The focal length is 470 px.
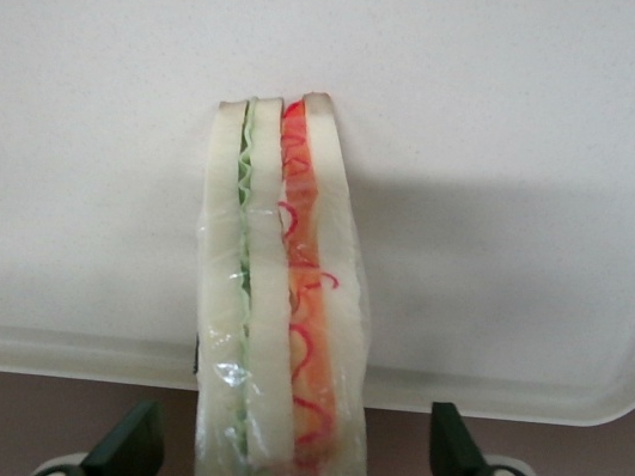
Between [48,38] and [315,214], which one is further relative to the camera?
[48,38]

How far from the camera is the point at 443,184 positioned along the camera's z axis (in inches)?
8.18

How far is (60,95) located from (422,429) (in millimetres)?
242

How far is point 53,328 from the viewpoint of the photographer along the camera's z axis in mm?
226

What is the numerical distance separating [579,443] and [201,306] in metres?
0.246

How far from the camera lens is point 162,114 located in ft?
0.643

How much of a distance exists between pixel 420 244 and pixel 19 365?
0.204 m

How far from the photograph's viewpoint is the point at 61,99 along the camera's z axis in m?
0.194

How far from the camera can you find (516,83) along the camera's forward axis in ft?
0.638

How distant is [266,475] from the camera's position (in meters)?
0.120

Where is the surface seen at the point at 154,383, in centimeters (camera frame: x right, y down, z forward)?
(-8.3, 7.4, 23.5)

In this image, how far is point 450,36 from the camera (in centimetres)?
18.8

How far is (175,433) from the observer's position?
251mm

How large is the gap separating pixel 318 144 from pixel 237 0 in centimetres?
6.5

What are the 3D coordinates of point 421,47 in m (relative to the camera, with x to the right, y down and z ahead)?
(0.042, -0.077, 0.189)

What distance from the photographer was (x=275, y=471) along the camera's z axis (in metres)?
0.119

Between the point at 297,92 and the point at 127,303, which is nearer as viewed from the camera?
the point at 297,92

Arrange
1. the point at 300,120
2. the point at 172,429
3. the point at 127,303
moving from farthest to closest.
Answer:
the point at 172,429, the point at 127,303, the point at 300,120

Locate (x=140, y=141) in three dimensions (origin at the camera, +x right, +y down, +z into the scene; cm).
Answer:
(-7.4, -4.0, 19.9)

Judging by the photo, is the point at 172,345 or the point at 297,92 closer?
the point at 297,92

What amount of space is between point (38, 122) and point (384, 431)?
0.742ft

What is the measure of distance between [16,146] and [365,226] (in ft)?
0.498

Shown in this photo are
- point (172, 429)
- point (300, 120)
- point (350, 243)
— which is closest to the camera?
point (350, 243)
